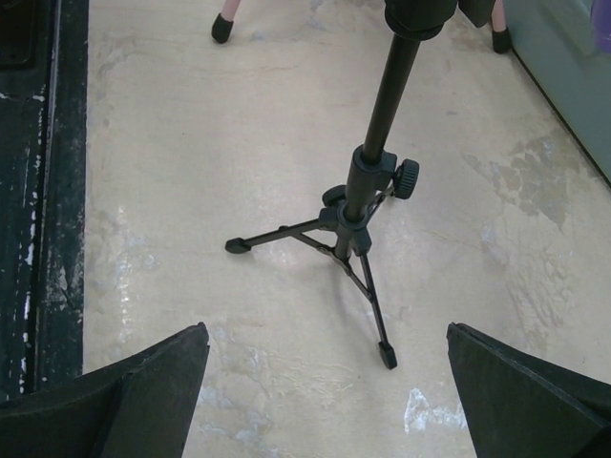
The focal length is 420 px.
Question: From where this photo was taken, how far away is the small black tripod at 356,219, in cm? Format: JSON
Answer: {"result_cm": 27.2}

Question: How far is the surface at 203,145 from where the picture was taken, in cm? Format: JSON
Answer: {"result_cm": 41.3}

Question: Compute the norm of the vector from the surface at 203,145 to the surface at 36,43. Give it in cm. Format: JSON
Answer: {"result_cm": 22.1}

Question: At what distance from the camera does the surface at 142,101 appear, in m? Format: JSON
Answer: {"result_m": 0.433}

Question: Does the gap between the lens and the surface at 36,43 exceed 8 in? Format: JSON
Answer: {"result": true}

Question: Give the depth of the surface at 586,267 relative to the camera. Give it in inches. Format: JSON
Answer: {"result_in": 14.5}

